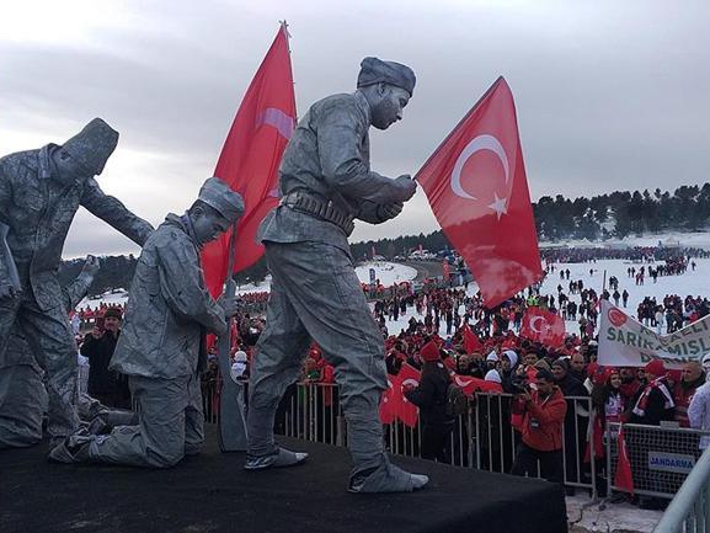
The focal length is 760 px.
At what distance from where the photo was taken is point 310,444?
491 cm

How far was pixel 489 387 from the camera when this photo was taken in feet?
28.7

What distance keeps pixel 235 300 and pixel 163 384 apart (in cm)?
70

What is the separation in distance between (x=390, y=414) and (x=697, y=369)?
3301mm

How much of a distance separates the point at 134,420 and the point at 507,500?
3.00 meters

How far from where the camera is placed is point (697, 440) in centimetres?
682

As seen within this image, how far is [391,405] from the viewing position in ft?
28.4

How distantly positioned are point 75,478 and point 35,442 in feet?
4.56

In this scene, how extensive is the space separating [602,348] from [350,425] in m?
6.75

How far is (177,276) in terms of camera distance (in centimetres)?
423

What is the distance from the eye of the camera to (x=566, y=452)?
24.8 feet

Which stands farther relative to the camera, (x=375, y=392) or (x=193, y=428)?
(x=193, y=428)

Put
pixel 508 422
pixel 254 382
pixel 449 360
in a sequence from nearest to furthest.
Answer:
1. pixel 254 382
2. pixel 508 422
3. pixel 449 360

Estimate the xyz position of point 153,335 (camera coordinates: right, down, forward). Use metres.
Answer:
(-1.15, 0.39, 4.31)

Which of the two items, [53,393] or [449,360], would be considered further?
[449,360]

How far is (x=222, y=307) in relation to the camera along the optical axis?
4.48 meters

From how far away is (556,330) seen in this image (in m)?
17.9

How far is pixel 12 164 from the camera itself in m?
4.63

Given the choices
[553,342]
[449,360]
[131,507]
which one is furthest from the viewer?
[553,342]

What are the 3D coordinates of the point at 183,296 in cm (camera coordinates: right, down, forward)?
(-96, 17, 422)

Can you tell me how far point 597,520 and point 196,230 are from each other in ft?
14.1

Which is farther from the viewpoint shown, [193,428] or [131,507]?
[193,428]

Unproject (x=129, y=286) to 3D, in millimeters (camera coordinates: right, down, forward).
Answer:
(-1335, 117, 4461)
